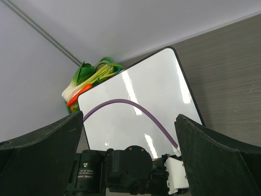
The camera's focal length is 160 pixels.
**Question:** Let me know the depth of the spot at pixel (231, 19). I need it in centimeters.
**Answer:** 61.8 centimeters

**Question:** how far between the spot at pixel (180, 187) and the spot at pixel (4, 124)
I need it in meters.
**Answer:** 0.807 meters

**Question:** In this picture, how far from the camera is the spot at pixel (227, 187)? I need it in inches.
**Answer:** 2.8 inches

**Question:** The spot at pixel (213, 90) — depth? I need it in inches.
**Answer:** 19.8 inches

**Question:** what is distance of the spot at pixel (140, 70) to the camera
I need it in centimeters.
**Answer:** 48.2 centimeters

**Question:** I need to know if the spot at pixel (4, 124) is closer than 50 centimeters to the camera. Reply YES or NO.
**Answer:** NO

